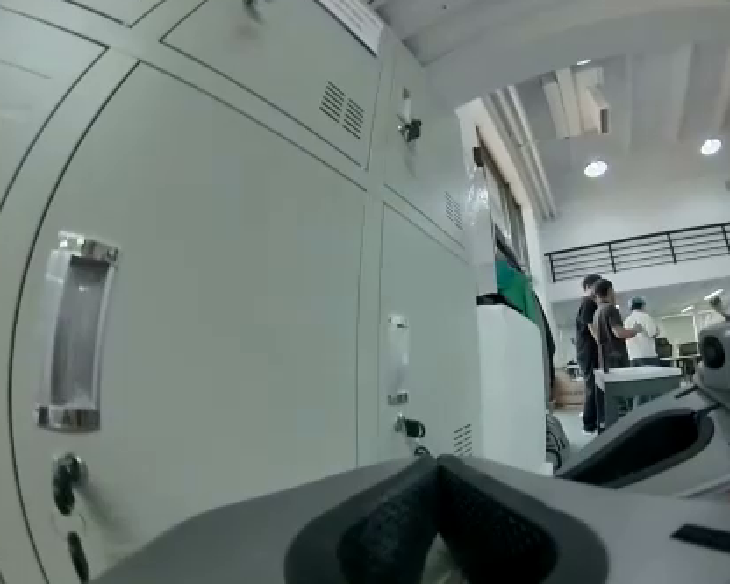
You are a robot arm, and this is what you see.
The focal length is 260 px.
Which has the lower depth value, pixel (348, 428) or pixel (216, 293)?
=> pixel (216, 293)
Pixel (365, 442) — depth?
=> approximately 0.247m
Compare pixel (485, 349) with pixel (565, 244): which one is closer to the camera?
=> pixel (485, 349)
Checking: how far is pixel (458, 181) from my camera right now?
=> approximately 0.564m
Camera distance of pixel (420, 99)?
=> approximately 0.491m
Measure pixel (458, 181) to pixel (420, 99), straight line.
=> approximately 0.199m
